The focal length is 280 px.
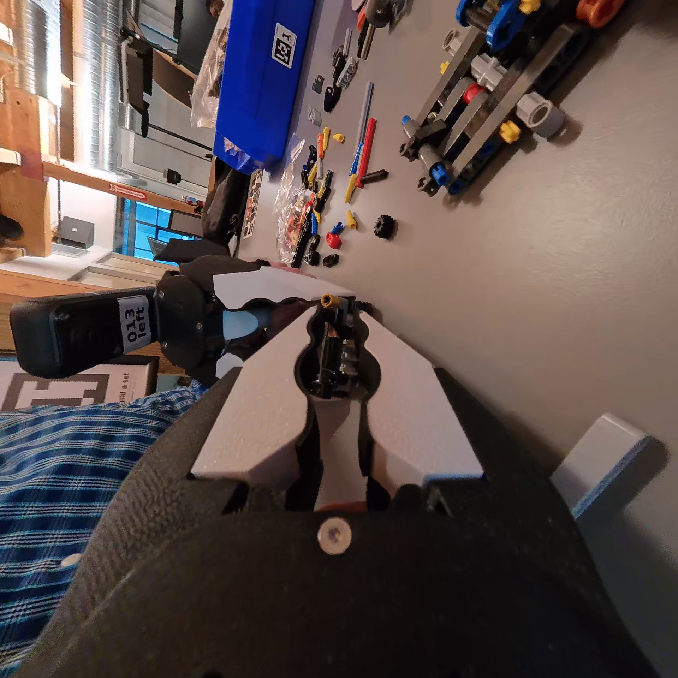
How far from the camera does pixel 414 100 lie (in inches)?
6.65

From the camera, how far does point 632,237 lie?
76 millimetres

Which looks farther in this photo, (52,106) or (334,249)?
(52,106)

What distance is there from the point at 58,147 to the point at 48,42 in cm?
179.3

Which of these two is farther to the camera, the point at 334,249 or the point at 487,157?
the point at 334,249

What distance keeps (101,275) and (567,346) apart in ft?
19.410

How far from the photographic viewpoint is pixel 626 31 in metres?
0.082

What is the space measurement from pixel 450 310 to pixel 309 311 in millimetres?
63

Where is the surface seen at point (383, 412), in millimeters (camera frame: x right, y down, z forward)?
(12, 20, 78)

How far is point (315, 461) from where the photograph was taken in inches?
8.46

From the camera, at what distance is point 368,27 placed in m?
0.228

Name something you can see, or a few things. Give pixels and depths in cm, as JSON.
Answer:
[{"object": "tan pin", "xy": [329, 300], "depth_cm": 16.1}]

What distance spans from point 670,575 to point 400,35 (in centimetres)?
28.8

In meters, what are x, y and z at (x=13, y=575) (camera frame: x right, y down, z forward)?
(-0.210, 0.153, 0.184)

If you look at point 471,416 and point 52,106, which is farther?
point 52,106

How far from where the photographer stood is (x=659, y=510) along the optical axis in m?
0.066

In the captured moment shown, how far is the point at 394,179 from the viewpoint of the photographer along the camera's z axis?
17.7 centimetres

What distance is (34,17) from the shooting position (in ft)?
9.718
